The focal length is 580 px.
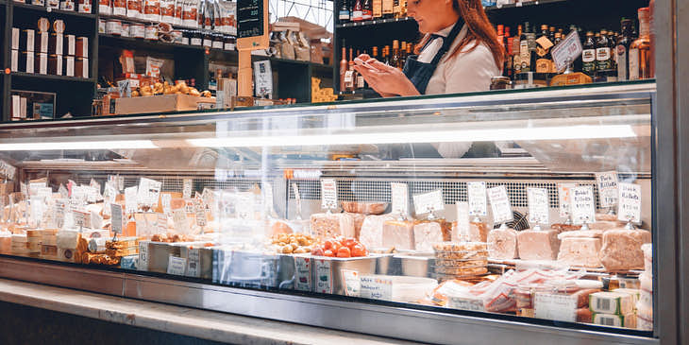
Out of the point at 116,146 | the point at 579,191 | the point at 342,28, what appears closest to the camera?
the point at 579,191

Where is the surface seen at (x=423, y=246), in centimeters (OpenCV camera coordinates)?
(29, 27, 213)

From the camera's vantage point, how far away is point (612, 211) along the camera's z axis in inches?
68.2

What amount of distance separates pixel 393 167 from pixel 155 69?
13.3ft

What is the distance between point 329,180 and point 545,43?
7.20ft

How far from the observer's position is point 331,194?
7.71 ft

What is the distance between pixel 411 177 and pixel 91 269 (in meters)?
1.28

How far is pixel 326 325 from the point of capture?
1688mm

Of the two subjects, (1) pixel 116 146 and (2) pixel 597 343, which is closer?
(2) pixel 597 343

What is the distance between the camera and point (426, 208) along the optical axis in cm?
216

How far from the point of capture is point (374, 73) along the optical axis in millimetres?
2188

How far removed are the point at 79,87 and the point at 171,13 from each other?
43.3 inches

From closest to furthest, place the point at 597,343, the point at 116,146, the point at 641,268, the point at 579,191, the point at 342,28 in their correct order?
the point at 597,343
the point at 641,268
the point at 579,191
the point at 116,146
the point at 342,28

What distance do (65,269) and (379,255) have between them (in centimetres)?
126

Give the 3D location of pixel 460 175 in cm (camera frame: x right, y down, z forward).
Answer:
(41, 1, 207)

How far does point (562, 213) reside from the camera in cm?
200

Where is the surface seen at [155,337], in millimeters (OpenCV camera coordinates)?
(-627, 547, 1937)

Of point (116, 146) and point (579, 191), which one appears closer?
point (579, 191)

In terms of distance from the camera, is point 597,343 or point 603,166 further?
point 603,166

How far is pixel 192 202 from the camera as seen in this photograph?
8.29 ft

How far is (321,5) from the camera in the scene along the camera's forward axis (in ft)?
27.6

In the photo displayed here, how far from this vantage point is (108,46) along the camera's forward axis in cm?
558

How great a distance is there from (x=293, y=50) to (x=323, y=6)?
2.31 metres
